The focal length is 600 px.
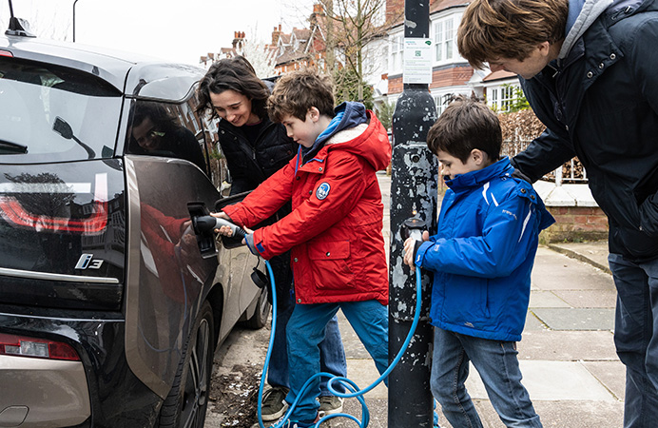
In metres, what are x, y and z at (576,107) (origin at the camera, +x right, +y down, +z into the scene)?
(0.81, -0.35, 1.97)

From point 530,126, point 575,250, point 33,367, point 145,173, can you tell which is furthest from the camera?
point 530,126

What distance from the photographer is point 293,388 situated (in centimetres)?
308

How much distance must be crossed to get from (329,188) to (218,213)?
0.57 m

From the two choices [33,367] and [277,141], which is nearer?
[33,367]

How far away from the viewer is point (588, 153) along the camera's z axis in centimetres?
205

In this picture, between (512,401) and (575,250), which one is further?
(575,250)

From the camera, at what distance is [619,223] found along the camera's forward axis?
6.88ft

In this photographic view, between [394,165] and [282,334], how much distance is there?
133 cm

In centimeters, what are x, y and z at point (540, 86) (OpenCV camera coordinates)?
(78, -47, 221)

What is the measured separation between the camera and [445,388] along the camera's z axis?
2.45m

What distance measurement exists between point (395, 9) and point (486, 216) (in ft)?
93.0

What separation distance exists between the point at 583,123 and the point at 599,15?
34cm

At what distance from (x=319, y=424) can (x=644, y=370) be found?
1558mm

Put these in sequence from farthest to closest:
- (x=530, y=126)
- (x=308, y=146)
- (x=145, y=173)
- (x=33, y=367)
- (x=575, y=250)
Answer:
(x=530, y=126), (x=575, y=250), (x=308, y=146), (x=145, y=173), (x=33, y=367)

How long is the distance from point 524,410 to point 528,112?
8.50 m

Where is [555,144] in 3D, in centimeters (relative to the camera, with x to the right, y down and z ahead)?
(92, -28, 245)

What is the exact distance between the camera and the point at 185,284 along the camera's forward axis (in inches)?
91.6

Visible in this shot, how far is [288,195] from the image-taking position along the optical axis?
3012 millimetres

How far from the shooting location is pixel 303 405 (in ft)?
10.1

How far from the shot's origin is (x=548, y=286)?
6336 mm

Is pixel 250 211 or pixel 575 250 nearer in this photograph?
pixel 250 211

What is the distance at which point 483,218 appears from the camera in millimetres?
2258
